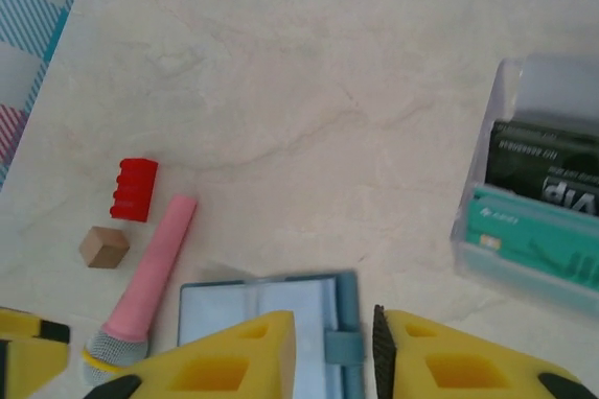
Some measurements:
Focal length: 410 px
<question>What's the spacing between the jaw tips and the small wooden cube? (in mm) Answer in JSON.</question>
<answer>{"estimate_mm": 378}</answer>
